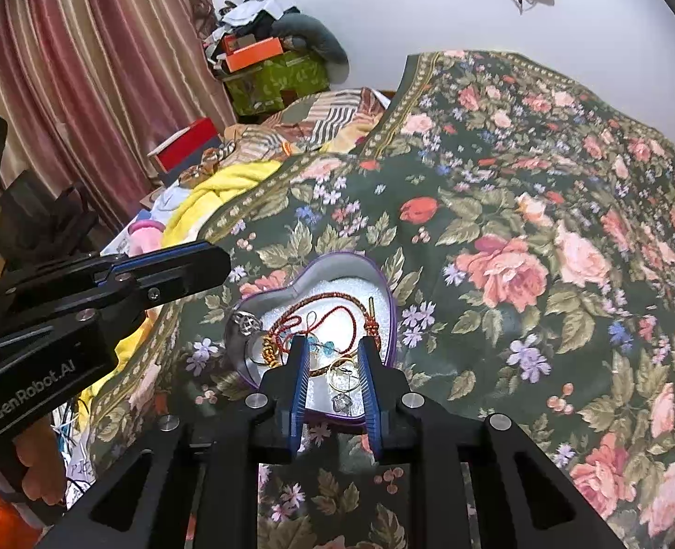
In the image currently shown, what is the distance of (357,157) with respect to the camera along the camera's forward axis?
0.912 ft

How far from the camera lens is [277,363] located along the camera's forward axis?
0.483 feet

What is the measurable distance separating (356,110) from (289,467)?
3.081 feet

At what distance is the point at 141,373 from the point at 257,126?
819 millimetres

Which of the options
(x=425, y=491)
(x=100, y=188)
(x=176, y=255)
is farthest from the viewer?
(x=100, y=188)

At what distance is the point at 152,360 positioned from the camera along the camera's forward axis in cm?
22.1

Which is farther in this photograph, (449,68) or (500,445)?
(449,68)

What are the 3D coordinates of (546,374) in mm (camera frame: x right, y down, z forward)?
(114, 54, 120)

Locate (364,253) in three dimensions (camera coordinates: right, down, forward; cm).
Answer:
(1.9, -1.5, 20.8)

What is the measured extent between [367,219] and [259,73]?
1371mm

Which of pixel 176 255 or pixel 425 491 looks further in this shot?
pixel 176 255

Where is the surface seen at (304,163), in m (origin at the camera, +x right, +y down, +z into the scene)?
(-0.039, -0.131, 0.323)

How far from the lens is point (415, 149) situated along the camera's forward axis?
0.391m

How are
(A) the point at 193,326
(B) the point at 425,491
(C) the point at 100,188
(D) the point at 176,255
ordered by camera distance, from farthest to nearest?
(C) the point at 100,188
(A) the point at 193,326
(D) the point at 176,255
(B) the point at 425,491

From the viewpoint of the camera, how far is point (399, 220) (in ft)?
0.678

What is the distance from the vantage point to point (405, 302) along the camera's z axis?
6.96 inches

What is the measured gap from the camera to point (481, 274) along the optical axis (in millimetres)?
158

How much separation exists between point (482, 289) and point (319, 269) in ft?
0.325

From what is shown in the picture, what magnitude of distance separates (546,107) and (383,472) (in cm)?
64.3

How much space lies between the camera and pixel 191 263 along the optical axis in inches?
3.95

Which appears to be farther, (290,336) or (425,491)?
(290,336)

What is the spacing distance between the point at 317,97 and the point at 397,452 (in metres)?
1.113

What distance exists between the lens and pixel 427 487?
0.156 ft
